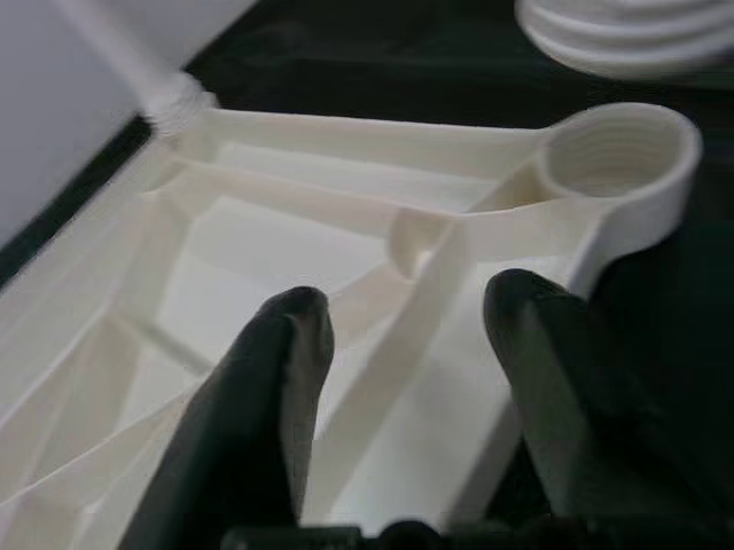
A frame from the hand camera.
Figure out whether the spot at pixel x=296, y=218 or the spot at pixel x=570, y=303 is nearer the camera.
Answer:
the spot at pixel x=570, y=303
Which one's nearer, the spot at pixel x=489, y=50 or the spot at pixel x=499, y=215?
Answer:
the spot at pixel x=499, y=215
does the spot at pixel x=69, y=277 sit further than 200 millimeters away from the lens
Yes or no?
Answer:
yes
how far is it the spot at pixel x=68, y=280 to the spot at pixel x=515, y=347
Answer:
293 millimeters
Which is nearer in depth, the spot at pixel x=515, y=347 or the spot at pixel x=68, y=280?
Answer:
the spot at pixel x=515, y=347
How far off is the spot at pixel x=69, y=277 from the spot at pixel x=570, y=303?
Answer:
304 millimeters
